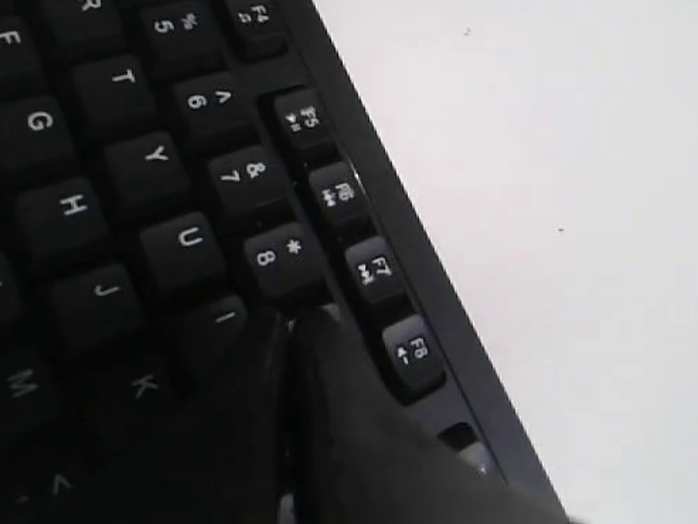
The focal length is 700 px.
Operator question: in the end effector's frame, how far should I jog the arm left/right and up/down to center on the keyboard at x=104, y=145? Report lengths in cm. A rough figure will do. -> Go 4 centimetres to the left and 3 centimetres up.
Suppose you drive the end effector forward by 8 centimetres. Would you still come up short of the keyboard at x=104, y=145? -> No.
